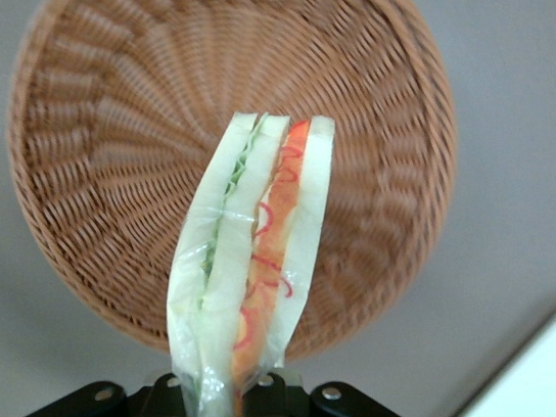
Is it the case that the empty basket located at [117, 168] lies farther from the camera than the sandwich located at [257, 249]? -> yes
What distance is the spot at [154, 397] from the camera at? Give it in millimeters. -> 107 mm
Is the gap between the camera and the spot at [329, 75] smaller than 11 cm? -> no
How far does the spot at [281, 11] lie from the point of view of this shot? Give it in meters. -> 0.270 m
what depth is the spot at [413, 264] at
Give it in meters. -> 0.257 m
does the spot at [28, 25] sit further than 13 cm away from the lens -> yes
